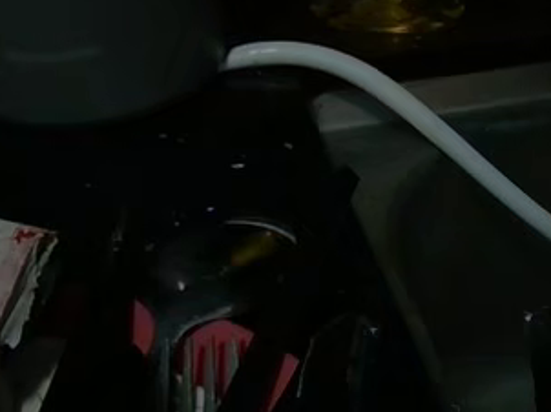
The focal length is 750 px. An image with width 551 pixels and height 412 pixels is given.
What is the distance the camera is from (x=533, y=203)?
1.078 feet

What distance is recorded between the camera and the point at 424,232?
321mm

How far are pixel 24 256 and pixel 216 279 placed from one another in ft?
0.180

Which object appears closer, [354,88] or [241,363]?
[241,363]

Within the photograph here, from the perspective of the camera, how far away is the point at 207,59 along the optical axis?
0.310m

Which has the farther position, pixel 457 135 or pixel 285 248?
pixel 457 135

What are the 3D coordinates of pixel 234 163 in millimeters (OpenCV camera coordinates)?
(-14, -16, 275)

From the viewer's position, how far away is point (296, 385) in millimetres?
88

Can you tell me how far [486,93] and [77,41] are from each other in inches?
7.09

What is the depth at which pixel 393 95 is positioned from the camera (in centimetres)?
32.0

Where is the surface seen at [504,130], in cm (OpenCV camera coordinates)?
(10.9, -3.6, 34.2)

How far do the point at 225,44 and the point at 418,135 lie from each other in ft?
0.307

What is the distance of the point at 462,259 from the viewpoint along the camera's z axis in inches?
13.67

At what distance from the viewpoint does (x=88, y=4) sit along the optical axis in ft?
0.880

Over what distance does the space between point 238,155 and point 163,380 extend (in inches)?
4.98

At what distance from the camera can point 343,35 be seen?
0.356 m

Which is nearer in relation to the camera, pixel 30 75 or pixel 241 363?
pixel 241 363

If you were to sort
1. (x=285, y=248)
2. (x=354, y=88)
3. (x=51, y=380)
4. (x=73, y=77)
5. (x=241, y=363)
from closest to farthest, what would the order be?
(x=51, y=380) → (x=241, y=363) → (x=285, y=248) → (x=73, y=77) → (x=354, y=88)

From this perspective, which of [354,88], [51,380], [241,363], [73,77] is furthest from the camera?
[354,88]

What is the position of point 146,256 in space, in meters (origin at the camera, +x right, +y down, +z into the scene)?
(-0.035, 0.014, 0.213)

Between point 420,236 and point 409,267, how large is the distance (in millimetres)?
16

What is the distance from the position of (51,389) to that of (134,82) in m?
0.167

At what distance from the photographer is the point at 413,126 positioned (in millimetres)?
324
